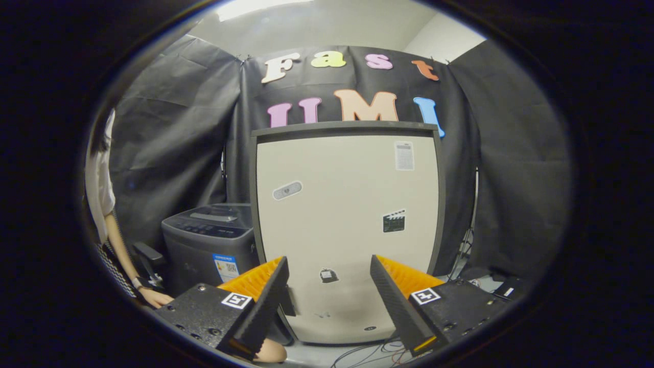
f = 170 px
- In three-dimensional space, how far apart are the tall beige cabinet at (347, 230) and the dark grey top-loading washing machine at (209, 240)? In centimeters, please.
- 25.9 centimetres.
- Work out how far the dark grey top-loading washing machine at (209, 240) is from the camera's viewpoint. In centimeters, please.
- 24.5 centimetres.
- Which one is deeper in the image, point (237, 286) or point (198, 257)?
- Point (198, 257).
